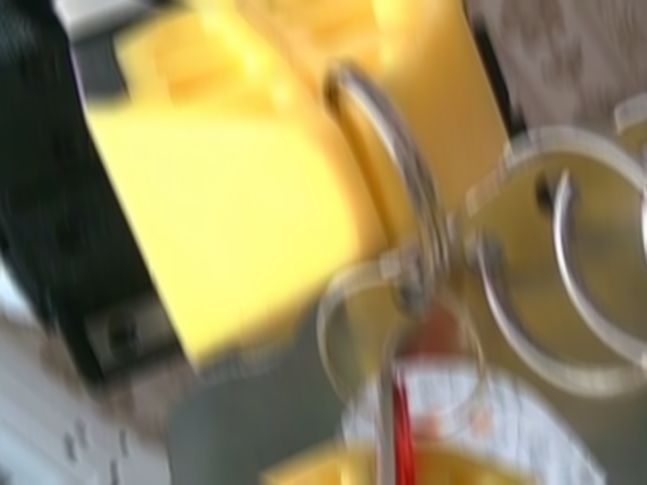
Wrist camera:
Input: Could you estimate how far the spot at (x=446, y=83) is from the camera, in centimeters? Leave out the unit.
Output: 9
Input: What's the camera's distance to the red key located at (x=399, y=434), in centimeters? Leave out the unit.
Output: 9
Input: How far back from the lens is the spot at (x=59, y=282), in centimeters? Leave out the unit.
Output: 16
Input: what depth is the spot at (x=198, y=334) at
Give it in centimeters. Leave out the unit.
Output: 10
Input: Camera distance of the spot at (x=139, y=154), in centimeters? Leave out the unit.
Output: 9
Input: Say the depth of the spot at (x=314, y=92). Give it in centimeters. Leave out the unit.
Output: 9
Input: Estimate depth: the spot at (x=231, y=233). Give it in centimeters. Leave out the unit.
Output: 9
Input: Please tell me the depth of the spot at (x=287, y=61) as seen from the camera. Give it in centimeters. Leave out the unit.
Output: 9
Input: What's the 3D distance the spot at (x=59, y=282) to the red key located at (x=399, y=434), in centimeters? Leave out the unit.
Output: 9
